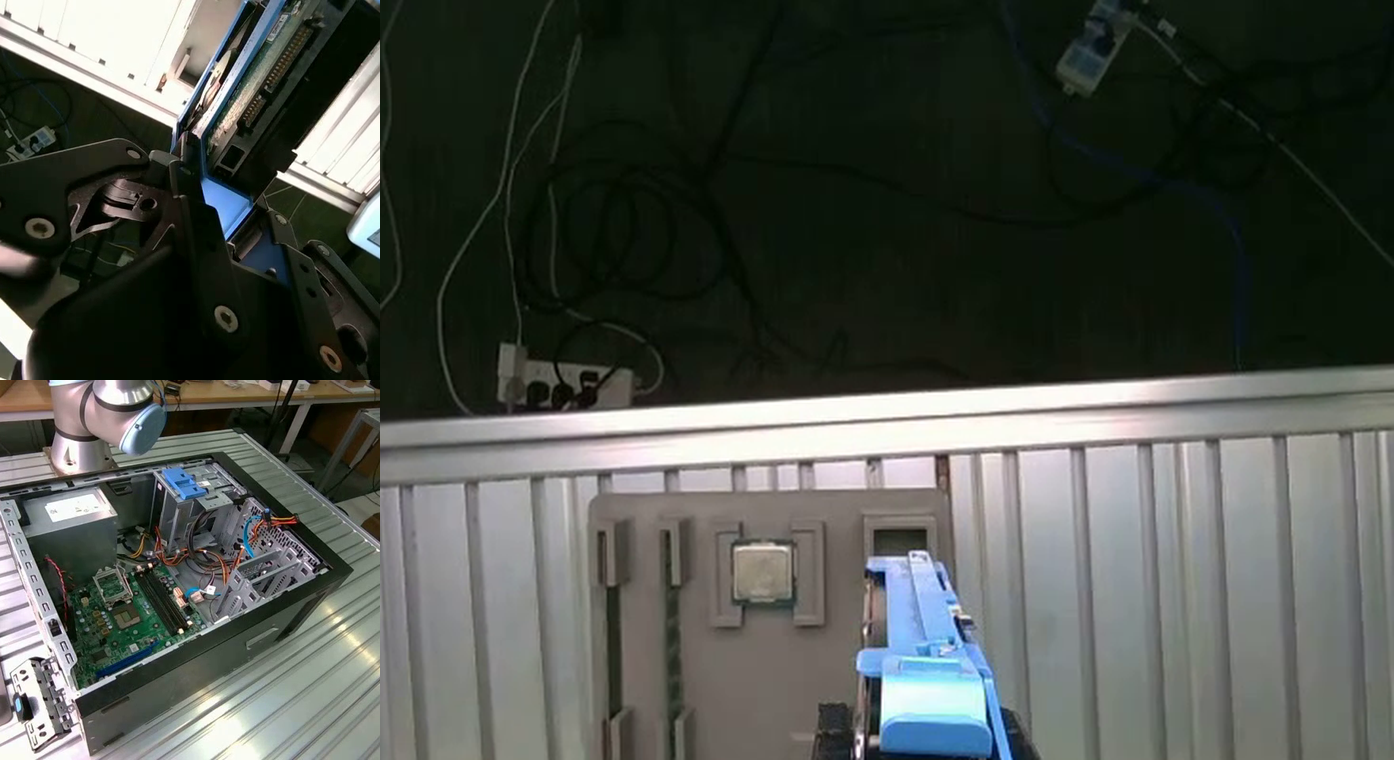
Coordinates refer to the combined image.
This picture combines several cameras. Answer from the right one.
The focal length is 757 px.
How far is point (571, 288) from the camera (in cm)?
129.5
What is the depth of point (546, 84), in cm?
129.4
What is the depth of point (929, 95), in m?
1.28
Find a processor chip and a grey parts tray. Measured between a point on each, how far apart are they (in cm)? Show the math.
Processor chip: at (760, 577), depth ≈ 42.5 cm
Grey parts tray: at (764, 648), depth ≈ 43.6 cm
Offset in the image plane ≈ 4.3 cm
Depth offset = 43.6 − 42.5 = 1.1 cm
Straight-line distance = √(offset in the image plane² + depth offset²) = √(4.3² + 1.1²) = 4.4 cm
